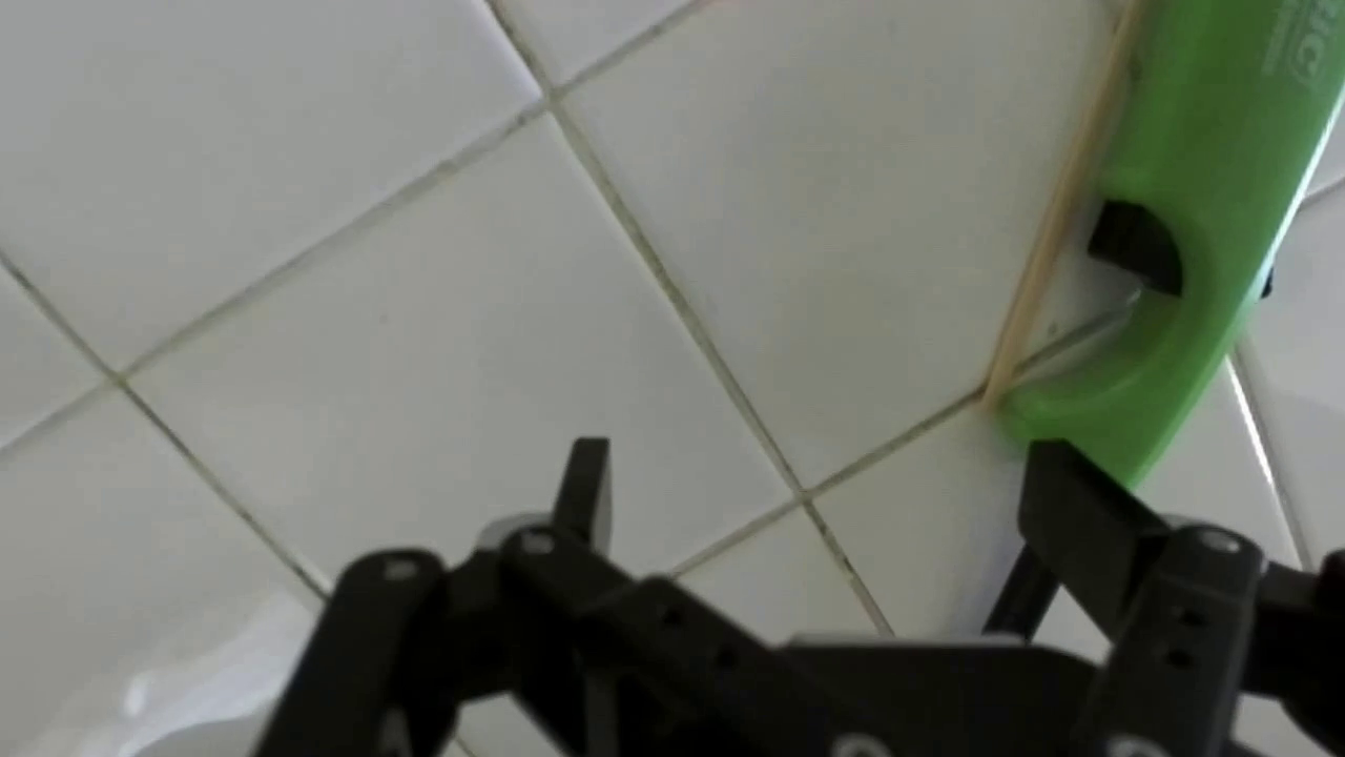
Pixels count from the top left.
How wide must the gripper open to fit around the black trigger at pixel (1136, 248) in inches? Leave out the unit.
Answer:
0.5
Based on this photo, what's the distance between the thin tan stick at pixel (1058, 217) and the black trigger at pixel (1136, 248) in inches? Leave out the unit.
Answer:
0.7
